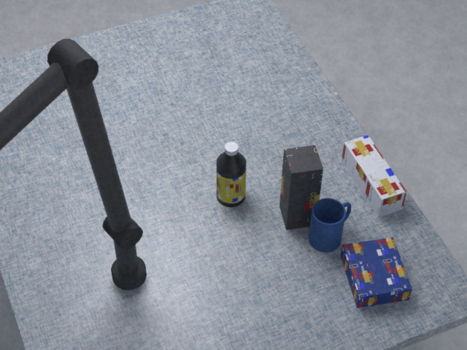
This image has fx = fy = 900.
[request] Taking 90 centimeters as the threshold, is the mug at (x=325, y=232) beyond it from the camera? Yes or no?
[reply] yes
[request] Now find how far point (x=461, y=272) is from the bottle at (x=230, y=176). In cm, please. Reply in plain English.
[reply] About 56 centimeters apart.
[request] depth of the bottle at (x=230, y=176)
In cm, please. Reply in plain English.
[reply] Depth: 205 centimeters.
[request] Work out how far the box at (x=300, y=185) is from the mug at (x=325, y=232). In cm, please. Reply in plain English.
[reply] Close to 12 centimeters.
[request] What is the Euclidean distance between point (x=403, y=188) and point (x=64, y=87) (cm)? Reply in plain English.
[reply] About 94 centimeters apart.
